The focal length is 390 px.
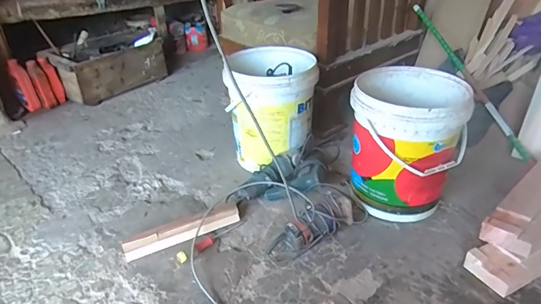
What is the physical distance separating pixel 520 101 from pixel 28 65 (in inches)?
78.10

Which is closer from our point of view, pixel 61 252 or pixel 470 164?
pixel 61 252

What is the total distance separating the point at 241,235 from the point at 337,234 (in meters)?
0.275

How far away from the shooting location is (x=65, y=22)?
1.955 m

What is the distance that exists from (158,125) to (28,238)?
71.3cm

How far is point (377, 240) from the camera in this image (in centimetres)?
107.5

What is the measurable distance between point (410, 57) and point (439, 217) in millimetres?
838

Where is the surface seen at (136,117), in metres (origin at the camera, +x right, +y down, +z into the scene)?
(-0.604, -0.157, 1.770)

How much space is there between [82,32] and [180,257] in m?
1.515

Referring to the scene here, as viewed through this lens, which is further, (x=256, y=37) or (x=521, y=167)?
(x=256, y=37)

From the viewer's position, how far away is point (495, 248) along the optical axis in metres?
0.982

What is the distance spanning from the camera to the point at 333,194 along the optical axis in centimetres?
111.5

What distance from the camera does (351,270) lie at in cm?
99.8

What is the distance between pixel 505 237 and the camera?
0.951 metres

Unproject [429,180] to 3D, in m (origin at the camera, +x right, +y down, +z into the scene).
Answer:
(0.428, 0.076, 1.058)

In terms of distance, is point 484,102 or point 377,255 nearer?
point 377,255

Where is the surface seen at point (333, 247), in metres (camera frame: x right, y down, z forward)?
(0.172, 0.260, 1.067)

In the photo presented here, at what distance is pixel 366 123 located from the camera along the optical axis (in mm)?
1044

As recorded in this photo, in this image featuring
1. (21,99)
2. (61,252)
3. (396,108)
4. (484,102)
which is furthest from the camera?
(21,99)

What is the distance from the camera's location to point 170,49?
8.143 feet

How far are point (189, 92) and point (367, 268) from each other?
139.3 centimetres

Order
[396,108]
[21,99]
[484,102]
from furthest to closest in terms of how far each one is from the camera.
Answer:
[21,99], [484,102], [396,108]

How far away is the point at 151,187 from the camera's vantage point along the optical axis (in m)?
1.330
